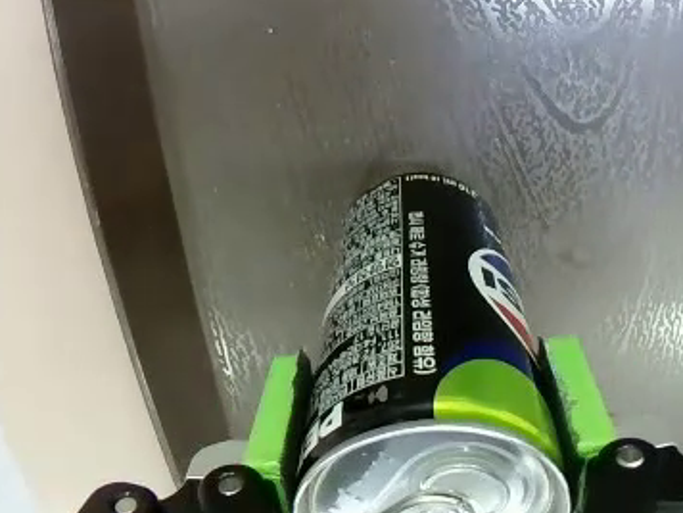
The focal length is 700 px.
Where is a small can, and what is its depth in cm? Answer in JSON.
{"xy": [434, 490], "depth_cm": 11.5}
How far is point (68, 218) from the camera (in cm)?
22.5
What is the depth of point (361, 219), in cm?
19.7
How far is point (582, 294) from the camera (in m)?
0.236
